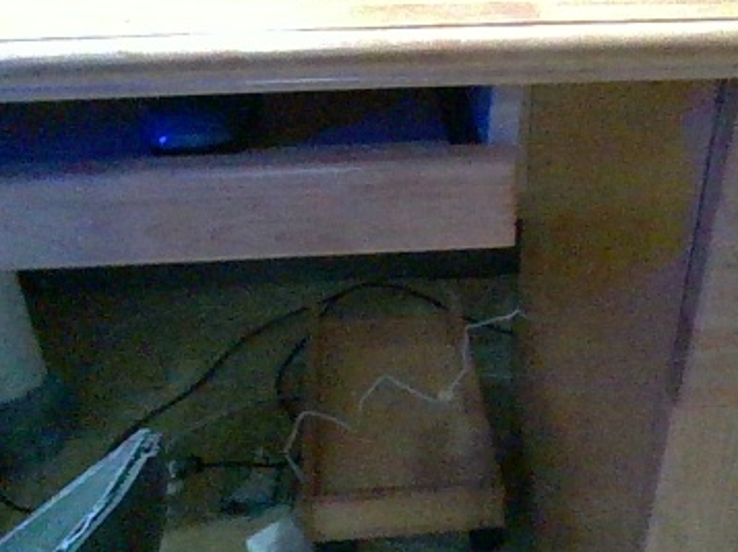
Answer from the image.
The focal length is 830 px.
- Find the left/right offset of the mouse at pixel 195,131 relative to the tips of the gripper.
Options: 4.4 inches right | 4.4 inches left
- 4.4 inches left
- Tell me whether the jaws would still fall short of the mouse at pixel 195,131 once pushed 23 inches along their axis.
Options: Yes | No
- No
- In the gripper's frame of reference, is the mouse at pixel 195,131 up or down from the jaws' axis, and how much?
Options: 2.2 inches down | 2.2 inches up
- 2.2 inches down
